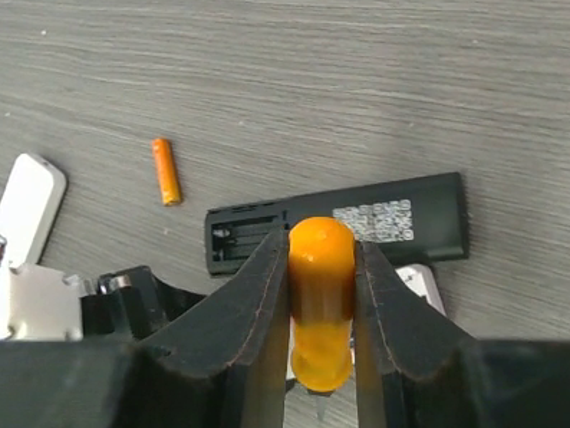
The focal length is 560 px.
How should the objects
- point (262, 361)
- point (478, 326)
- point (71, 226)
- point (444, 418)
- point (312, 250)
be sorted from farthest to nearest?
point (71, 226)
point (478, 326)
point (312, 250)
point (262, 361)
point (444, 418)

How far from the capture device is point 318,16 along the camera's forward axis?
305 mm

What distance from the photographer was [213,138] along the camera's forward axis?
1.121 feet

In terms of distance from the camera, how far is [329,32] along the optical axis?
0.984ft

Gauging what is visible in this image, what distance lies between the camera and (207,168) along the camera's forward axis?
0.343 metres

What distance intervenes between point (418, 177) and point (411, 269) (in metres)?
0.042

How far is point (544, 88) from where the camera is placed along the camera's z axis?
236 millimetres

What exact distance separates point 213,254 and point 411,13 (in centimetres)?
16.7

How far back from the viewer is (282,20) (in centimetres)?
31.8

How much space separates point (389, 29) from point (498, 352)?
0.888ft

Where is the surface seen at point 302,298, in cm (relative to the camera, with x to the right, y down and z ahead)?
(0.4, 2.0, 13.4)

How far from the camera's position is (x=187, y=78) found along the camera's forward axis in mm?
357

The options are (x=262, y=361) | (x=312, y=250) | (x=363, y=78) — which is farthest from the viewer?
(x=363, y=78)

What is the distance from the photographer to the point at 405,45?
27.5 cm

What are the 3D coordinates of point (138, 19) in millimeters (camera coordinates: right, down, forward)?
(-100, -133, 385)

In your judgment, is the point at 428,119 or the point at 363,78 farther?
the point at 363,78

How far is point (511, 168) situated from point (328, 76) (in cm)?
11.0

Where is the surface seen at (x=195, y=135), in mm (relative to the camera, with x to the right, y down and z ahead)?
(-54, -48, 349)

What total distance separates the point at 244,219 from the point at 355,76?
9.7 cm

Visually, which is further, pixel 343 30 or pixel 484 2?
pixel 343 30

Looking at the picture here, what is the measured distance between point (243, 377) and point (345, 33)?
0.261m

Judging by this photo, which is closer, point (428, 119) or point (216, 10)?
point (428, 119)

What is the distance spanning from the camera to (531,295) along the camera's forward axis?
0.775 feet
